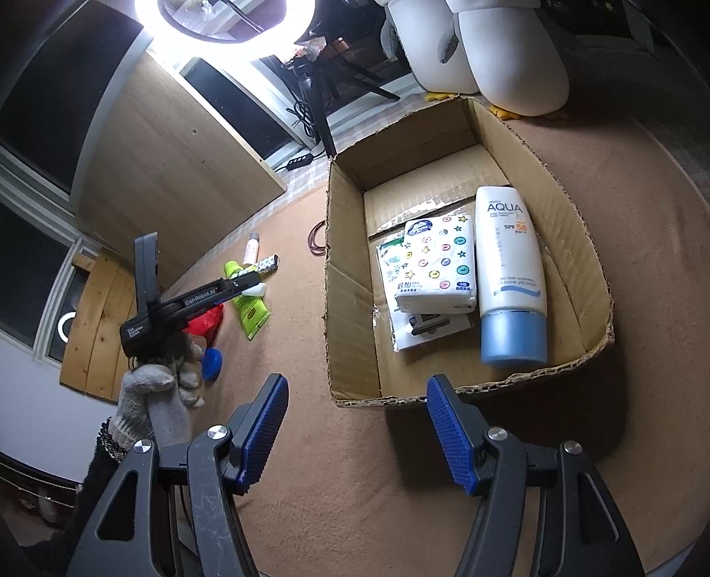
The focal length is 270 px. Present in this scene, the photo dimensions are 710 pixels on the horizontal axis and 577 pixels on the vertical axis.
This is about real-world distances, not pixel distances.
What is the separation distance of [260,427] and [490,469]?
0.241ft

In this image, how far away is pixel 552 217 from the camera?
14.5 cm

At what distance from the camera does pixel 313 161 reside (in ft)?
1.467

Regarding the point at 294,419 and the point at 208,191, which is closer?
the point at 294,419

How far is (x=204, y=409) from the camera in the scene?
1.146 ft

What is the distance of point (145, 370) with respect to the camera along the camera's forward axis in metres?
0.199

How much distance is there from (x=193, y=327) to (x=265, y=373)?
0.176 metres

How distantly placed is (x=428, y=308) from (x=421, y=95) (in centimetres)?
41.1

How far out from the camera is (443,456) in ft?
0.543

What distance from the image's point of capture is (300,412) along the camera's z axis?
0.819ft

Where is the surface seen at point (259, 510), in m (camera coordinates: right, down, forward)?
(-0.108, 0.224, 0.228)

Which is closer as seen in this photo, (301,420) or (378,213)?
(301,420)

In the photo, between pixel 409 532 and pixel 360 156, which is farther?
pixel 360 156

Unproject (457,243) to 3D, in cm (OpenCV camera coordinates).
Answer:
(6.9, -4.4, 17.7)

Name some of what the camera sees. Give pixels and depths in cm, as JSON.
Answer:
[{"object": "cardboard box", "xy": [351, 284], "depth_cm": 22.2}, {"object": "tissue pack", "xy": [437, 266], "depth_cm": 17.4}, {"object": "sunscreen tube", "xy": [510, 275], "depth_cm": 14.9}]

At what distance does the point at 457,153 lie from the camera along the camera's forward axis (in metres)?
0.253

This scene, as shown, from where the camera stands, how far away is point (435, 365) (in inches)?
7.45

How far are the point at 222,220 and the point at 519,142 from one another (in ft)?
1.771
